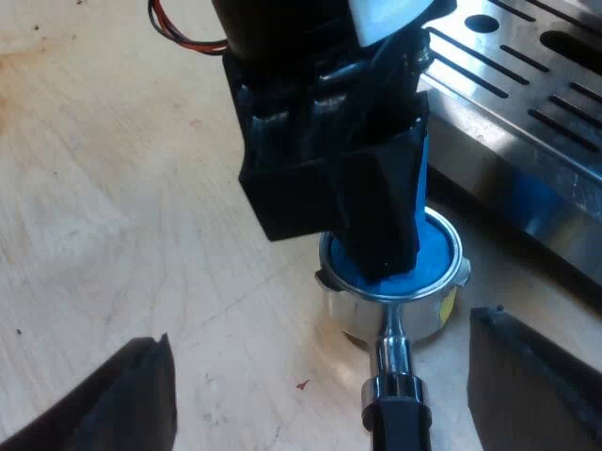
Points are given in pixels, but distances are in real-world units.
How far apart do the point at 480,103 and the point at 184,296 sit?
0.17 metres

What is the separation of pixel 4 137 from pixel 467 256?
283mm

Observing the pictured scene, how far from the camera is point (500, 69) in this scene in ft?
0.94

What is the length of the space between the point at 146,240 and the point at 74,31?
221mm

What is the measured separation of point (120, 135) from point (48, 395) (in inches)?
6.58

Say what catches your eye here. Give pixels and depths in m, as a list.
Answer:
- wooden table (113, 188): 0.324 m
- espresso machine (526, 85): 0.278 m

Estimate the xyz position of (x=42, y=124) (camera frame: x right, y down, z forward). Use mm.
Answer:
(-167, -70, 362)

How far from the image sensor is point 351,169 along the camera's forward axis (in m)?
0.17

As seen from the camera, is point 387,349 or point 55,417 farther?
point 387,349

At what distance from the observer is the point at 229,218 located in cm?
30.6

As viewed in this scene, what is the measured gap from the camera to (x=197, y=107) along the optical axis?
36.7 centimetres

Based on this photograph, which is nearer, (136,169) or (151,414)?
(151,414)

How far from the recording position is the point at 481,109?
0.881 feet

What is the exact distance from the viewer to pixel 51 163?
0.34 m

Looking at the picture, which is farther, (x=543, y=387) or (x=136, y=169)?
(x=136, y=169)

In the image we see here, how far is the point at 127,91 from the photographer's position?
381 mm

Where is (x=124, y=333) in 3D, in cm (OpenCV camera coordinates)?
(-8.5, 4.5, 26.4)

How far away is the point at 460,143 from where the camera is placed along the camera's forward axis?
0.27 metres
